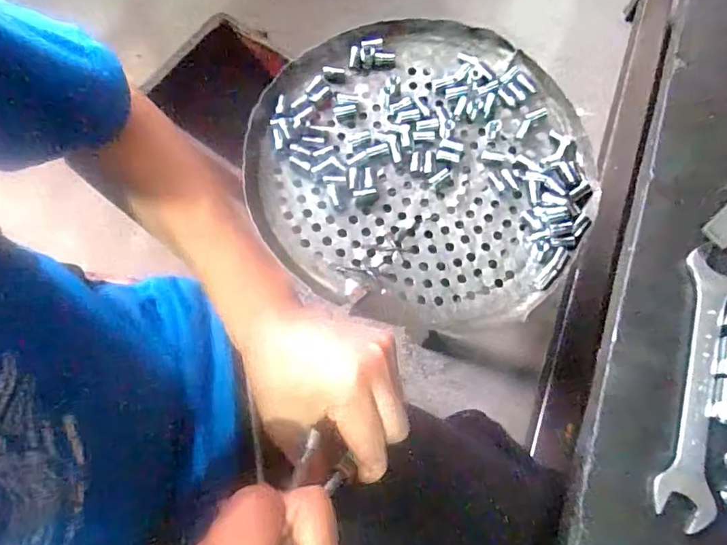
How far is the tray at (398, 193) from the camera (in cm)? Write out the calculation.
Edge pixels: (243, 178), (597, 178)
Physical size ≈ 40.2 cm
Apparent size = 597 - 243 = 354 px
Focal length ≈ 530 px
Depth = focal length * physical size / apparent size = 530 * 40.2 / 354 = 60.2 cm
